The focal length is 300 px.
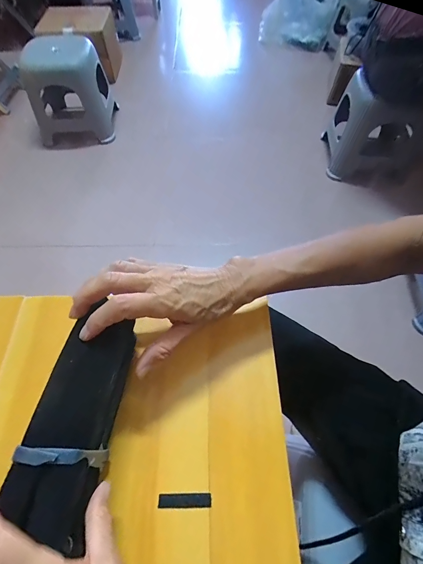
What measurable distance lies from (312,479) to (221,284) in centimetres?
36.6

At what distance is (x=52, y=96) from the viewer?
128.3 centimetres

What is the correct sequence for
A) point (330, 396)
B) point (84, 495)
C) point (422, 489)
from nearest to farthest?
1. point (84, 495)
2. point (422, 489)
3. point (330, 396)

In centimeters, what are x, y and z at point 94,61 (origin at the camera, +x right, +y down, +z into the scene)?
(-47.1, -89.3, 123.0)

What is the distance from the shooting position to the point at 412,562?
25.9 centimetres

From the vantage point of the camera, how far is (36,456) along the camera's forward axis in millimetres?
207

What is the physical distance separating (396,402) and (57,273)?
3.568ft

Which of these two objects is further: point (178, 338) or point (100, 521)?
point (178, 338)

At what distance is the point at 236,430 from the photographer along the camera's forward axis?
0.996ft

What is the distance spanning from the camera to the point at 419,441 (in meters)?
0.283

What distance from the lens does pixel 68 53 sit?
117.7 centimetres

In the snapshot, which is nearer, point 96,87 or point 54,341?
point 54,341

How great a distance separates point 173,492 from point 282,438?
0.370 feet

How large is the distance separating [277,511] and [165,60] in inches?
104.82

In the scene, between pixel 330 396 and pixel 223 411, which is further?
pixel 330 396

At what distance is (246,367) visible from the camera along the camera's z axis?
13.11 inches

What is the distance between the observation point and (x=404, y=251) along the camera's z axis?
0.310 m

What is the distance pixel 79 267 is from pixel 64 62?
830 mm

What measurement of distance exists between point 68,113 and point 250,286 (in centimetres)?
144.9

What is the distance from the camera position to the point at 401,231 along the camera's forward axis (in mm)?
315

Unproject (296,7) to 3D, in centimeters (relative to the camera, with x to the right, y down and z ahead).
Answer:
(37.6, -122.4, 135.5)

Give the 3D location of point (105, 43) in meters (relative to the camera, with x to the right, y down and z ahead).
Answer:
(-0.533, -1.201, 1.532)

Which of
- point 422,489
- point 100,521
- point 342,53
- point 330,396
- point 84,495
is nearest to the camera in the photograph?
point 100,521
